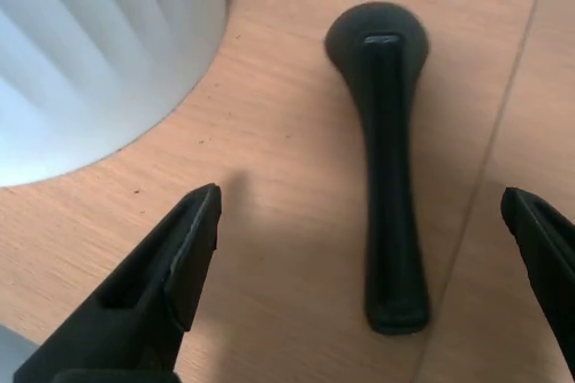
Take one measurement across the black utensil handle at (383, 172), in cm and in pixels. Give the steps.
True size: about 12.3 cm
Edges: (371, 35), (399, 333)
Apparent size = sqrt((399 - 371)^2 + (333 - 35)^2) = 299 px
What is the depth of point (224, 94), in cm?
18.1
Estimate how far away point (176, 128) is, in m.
0.172
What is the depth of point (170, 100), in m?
0.169
